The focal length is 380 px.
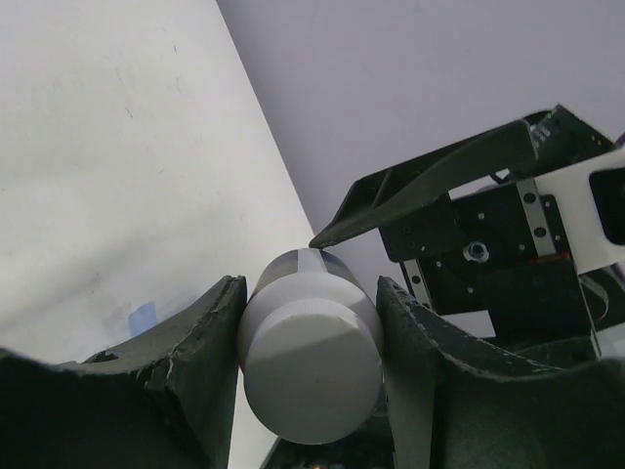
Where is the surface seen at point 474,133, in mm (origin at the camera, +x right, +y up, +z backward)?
(259, 169, -613)

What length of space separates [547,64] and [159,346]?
0.662 metres

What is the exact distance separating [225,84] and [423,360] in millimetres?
589

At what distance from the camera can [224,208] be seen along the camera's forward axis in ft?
1.650

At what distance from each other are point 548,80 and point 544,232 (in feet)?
1.617

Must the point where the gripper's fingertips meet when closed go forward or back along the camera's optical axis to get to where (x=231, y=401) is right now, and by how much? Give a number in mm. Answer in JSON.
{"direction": "back", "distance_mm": 29}

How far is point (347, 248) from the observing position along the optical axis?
0.749 m

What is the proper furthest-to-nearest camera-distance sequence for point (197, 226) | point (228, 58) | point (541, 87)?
point (228, 58)
point (541, 87)
point (197, 226)

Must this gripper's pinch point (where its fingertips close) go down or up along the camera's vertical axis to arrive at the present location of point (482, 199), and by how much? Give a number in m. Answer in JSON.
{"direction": "up", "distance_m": 0.038}

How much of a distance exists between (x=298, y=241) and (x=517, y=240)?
0.472 metres

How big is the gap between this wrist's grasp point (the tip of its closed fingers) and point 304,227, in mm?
534

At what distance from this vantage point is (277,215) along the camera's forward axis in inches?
24.14

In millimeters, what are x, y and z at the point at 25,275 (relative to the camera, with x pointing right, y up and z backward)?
(-213, -27, -281)

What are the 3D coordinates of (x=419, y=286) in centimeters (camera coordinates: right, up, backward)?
(6.4, -2.9, -23.0)

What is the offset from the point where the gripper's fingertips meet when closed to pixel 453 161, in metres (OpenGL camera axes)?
(0.071, 0.056, -0.042)

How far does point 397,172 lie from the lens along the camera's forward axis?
0.230m

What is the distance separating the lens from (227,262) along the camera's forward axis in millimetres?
479

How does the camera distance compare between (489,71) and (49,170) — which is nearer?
(49,170)

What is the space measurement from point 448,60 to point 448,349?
62.4 cm

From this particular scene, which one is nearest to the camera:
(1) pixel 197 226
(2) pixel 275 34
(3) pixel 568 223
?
(3) pixel 568 223

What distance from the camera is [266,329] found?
0.343 feet

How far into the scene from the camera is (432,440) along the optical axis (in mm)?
77

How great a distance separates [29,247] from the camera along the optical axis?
28.8cm

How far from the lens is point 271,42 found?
673 mm

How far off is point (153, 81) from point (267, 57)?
28.9 centimetres

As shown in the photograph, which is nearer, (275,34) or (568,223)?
(568,223)

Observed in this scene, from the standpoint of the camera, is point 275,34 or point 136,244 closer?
point 136,244
